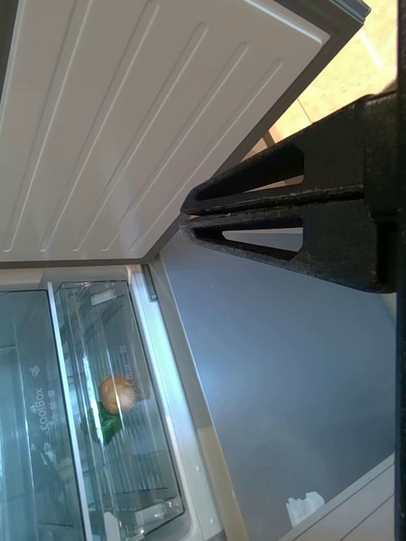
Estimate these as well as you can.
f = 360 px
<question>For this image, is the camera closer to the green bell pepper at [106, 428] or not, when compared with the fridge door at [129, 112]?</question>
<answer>No.</answer>
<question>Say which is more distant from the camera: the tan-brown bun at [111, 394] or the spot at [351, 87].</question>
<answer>The spot at [351, 87] is more distant.</answer>
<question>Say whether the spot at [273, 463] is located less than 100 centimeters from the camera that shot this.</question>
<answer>Yes.</answer>
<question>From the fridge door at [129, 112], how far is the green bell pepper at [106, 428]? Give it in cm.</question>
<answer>~54.0 centimeters</answer>
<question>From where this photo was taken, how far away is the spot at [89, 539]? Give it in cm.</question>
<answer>I'd estimate 58.3 centimeters.</answer>
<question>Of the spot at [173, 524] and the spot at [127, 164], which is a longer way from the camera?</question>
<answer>The spot at [173, 524] is the farther one.</answer>
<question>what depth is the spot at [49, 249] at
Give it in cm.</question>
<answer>Roughly 61.3 centimeters from the viewpoint.</answer>
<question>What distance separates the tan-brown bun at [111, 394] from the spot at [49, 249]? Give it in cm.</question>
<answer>About 29.5 centimeters.</answer>
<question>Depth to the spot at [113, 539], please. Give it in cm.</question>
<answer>Maybe 58.8 centimeters.</answer>
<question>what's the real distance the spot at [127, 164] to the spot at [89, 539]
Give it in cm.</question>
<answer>It comes to 56.6 centimeters.</answer>
